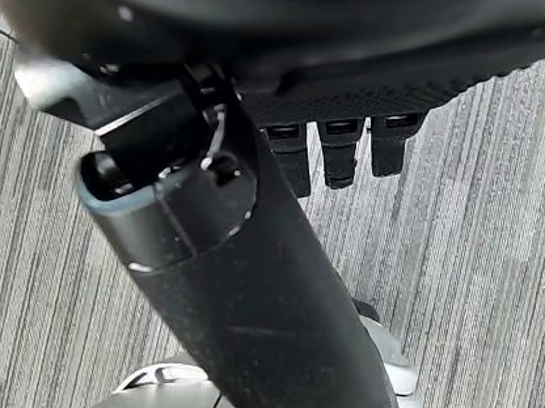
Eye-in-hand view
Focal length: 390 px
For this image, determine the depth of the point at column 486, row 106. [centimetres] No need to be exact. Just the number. 54
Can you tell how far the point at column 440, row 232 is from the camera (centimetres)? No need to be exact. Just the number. 53
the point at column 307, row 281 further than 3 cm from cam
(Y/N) Y
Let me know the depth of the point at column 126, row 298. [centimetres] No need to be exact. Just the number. 57
